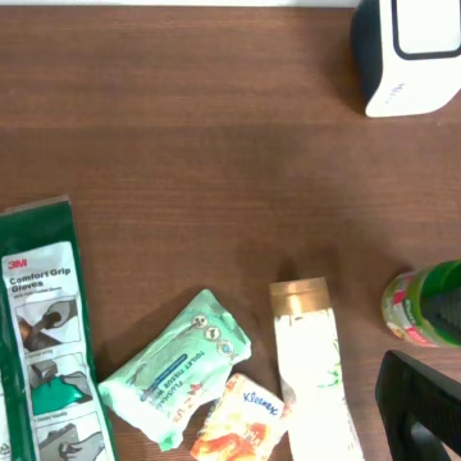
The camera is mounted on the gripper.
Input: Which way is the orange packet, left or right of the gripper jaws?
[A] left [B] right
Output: [B] right
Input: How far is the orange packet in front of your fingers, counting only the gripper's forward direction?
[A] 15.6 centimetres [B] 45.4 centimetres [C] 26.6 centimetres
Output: [A] 15.6 centimetres
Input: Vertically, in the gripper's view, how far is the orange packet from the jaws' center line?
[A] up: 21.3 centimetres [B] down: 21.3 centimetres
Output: [B] down: 21.3 centimetres
